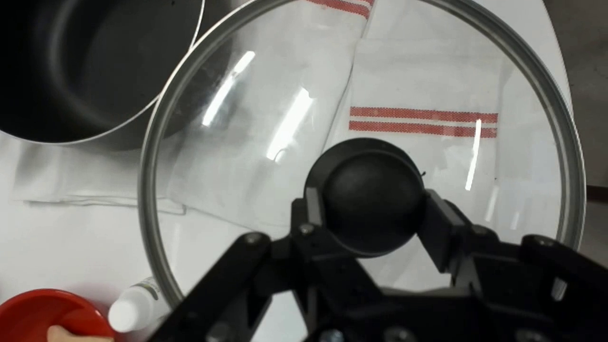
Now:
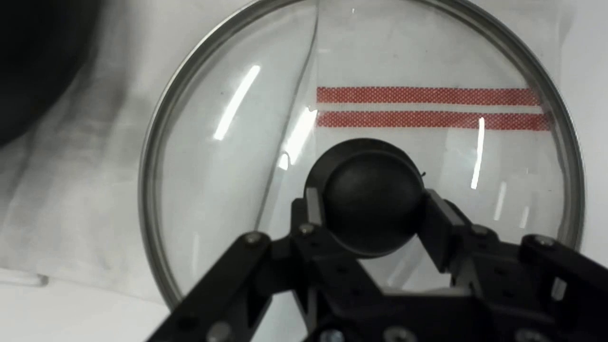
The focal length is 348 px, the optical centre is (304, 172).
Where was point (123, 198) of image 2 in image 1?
[234, 166]
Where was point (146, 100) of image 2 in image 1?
[246, 111]
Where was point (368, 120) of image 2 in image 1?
[380, 127]
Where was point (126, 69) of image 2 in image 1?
[239, 91]
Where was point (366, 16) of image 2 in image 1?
[382, 65]
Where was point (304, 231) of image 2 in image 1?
on the gripper
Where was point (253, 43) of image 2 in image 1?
[314, 79]
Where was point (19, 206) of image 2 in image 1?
[175, 167]
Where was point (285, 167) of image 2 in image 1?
hidden
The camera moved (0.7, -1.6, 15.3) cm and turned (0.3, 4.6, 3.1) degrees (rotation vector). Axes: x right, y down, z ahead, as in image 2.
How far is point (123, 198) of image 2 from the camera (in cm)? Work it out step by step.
Same point in image 1: (234, 166)
Lens distortion: small
Without the rotation = (234, 166) rotated by (-0.3, -4.6, -3.1) degrees = (204, 172)
Shift in x = 204 - 123 = 81 px
Pixels from centre = 204 - 304 = -100 px
Depth = (focal length * move right - pixels from centre * move ahead) / shift = (348 * 0.7 - (-100) * 15.3) / 81 = (243.6 - (-1530)) / 81 = 1773.6 / 81 = 21.9 cm
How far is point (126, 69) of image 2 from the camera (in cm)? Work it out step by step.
Same point in image 1: (239, 91)
Lens distortion: small
Without the rotation = (239, 91) rotated by (-0.3, -4.6, -3.1) degrees = (205, 96)
Shift in x = 205 - 126 = 79 px
Pixels from centre = 205 - 304 = -99 px
Depth = (focal length * move right - pixels from centre * move ahead) / shift = (348 * 0.7 - (-99) * 15.3) / 79 = (243.6 - (-1514.7)) / 79 = 1758.3 / 79 = 22.3 cm
